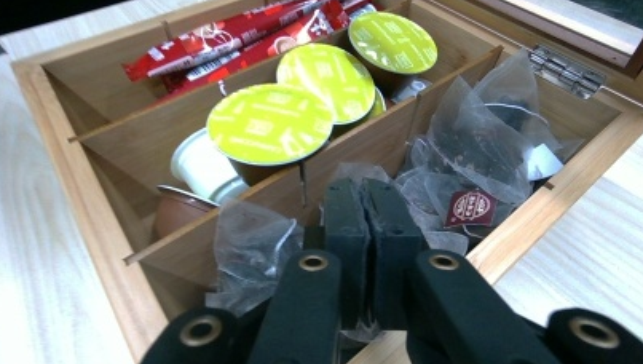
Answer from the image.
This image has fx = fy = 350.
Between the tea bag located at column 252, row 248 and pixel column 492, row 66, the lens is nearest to the tea bag located at column 252, row 248.
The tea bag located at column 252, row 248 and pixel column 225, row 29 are 133 mm apart.
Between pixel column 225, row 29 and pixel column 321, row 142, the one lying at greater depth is pixel column 225, row 29.
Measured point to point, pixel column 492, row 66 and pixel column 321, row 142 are 121 mm apart.
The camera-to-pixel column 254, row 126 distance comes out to 144 mm.
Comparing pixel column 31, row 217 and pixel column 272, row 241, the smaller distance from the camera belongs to pixel column 272, row 241.
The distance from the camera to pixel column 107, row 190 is 142 mm.
